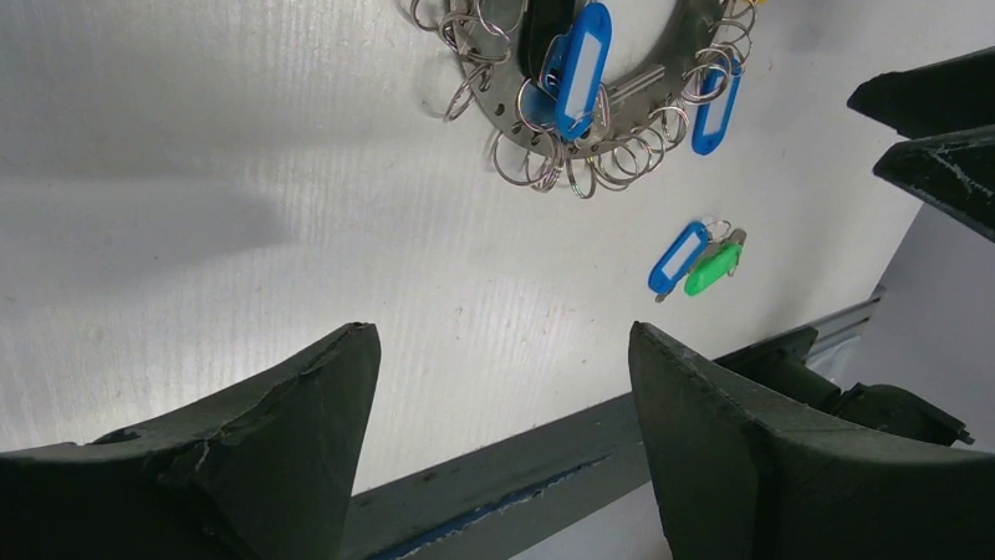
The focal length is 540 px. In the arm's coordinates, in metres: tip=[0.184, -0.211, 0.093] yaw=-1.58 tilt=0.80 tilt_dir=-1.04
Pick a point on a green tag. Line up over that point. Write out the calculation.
Green tag: pixel (717, 266)
Spot straight below the gripper: (371, 242)
Error right in the picture ≈ 0.231 m
Error up in the picture ≈ -0.086 m
Picture right, in the arm's axes = (cos(yaw), sin(yaw)) = (cos(-1.58), sin(-1.58)) = (-0.009, -1.000)
Picture up, in the arm's axes = (-sin(yaw), cos(yaw)) = (1.000, -0.009)
Move = error right × picture right + error up × picture up = 0.231 × (-0.009, -1.000) + (-0.086) × (1.000, -0.009) = (-0.088, -0.230) m
Goal = tip + move = (0.184, -0.211) + (-0.088, -0.230) = (0.096, -0.441) m
Distance to move = √((-0.088)² + (-0.230)²) = 0.246 m
Lined up before the move (within 0.02 m)? 0.246 ≥ 0.02, so no
